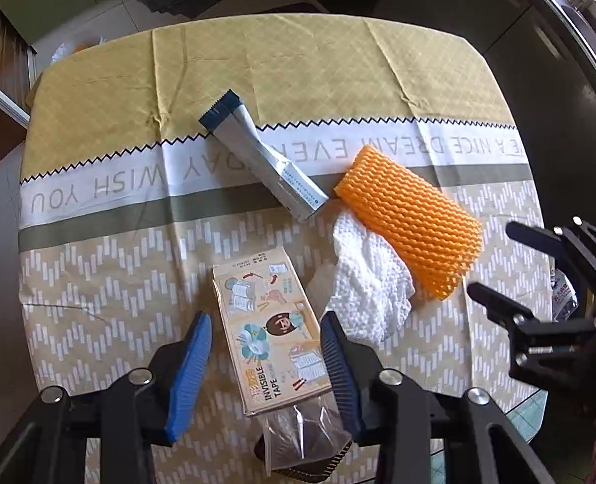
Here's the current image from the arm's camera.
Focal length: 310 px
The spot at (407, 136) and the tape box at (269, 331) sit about 22.4 cm from each other.
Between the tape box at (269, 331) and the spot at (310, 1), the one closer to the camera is the tape box at (269, 331).
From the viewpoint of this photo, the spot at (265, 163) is 22.2 cm away.
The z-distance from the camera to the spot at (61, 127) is 22.0 cm.
